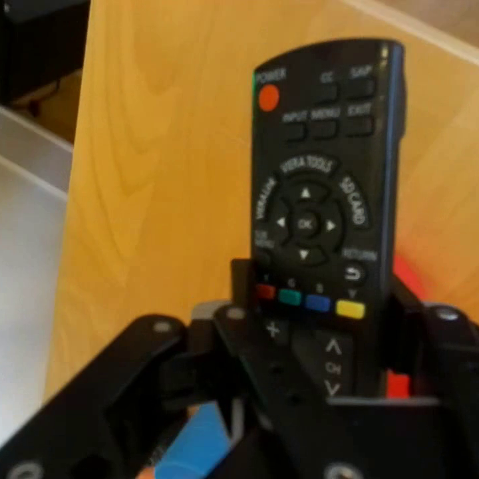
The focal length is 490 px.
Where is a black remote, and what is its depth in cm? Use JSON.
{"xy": [328, 88], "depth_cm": 13.4}
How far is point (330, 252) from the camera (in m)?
0.14
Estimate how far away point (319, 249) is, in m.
0.14
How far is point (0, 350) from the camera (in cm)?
94.5
